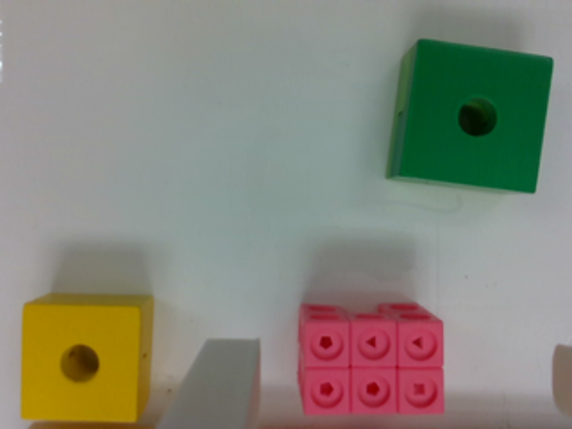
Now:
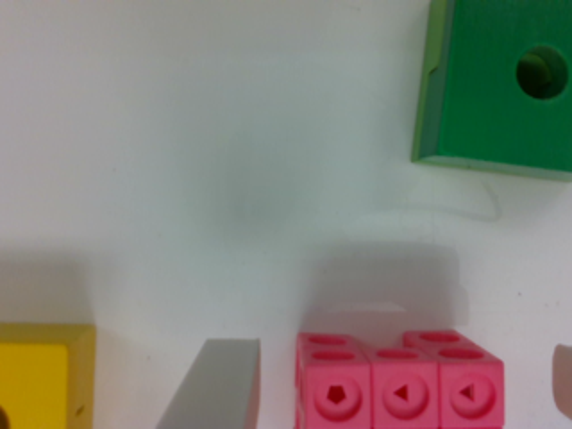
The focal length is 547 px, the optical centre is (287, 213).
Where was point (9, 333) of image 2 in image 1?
[95, 299]
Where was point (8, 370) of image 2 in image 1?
[98, 323]
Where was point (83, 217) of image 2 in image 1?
[144, 216]
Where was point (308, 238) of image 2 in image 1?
[308, 233]
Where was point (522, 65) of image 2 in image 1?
[466, 109]
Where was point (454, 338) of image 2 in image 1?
[414, 308]
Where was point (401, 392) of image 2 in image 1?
[371, 341]
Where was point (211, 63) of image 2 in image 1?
[239, 104]
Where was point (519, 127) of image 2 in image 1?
[459, 156]
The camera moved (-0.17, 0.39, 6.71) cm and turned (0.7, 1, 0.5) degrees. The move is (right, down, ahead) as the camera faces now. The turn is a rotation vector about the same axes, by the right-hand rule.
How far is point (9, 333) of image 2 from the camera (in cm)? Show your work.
Same point in image 1: (95, 299)
Lens distortion: small
With the camera's turn undone = (95, 299) rotated by (-0.7, -1, -0.5) degrees = (85, 308)
Disparity in x = 85 − 9 = 76 px
Pixels from centre = 85 − 287 = -202 px
Depth = (focal length × move right − pixels from centre × move ahead) ÷ disparity = (547 × (-0.17) − (-202) × 6.71) ÷ 76 = (-92.99 − (-1355.42)) ÷ 76 = 1262.43 ÷ 76 = 16.6 cm
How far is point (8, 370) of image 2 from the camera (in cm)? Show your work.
Same point in image 1: (98, 323)
Lens distortion: small
With the camera's turn undone = (98, 323) rotated by (-0.7, -1, -0.5) degrees = (88, 332)
Disparity in x = 88 − 8 = 80 px
Pixels from centre = 88 − 287 = -199 px
Depth = (focal length × move right − pixels from centre × move ahead) ÷ disparity = (547 × (-0.17) − (-199) × 6.71) ÷ 80 = (-92.99 − (-1335.29)) ÷ 80 = 1242.3 ÷ 80 = 15.5 cm
